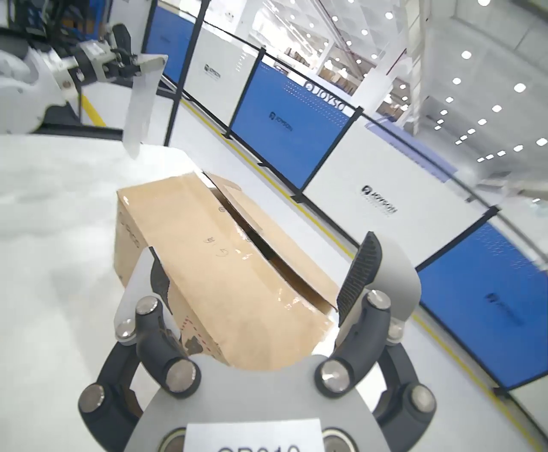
lens-to-point (336,131) distance - 2.15 m.
est. distance point (278,363) to point (233,53) - 3.54 m.
farther target (point (66,150), point (233,53)) - Point (233,53).
